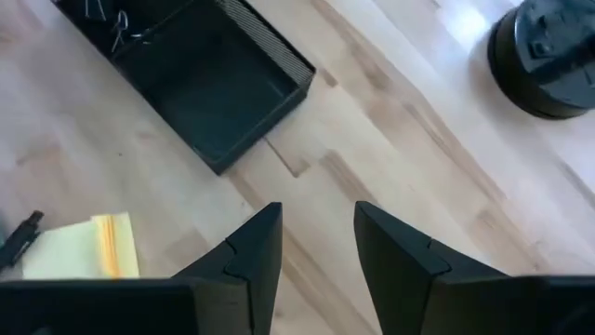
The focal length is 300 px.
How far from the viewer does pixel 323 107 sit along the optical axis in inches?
10.82

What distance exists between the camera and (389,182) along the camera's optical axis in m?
0.272

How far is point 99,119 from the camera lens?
0.817ft

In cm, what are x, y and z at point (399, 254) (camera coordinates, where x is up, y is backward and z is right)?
(-2.1, -7.1, 2.4)

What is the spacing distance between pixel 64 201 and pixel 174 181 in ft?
0.272

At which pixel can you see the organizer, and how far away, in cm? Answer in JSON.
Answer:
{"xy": [218, 98], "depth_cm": 26.3}

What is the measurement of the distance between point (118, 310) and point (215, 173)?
0.222m

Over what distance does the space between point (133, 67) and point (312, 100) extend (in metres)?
0.154

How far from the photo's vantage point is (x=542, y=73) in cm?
27.9

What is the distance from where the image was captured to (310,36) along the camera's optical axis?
0.941 ft

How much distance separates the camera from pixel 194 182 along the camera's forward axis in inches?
9.79

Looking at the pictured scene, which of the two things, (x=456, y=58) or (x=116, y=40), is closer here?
(x=116, y=40)

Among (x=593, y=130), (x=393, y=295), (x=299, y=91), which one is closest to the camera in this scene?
(x=393, y=295)

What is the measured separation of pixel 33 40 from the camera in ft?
0.839

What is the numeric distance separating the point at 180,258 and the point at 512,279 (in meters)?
0.235

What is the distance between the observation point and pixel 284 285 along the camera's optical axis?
0.242 m

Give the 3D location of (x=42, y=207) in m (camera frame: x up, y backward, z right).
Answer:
(-0.031, -0.229, -0.196)

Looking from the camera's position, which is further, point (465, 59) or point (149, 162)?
point (465, 59)
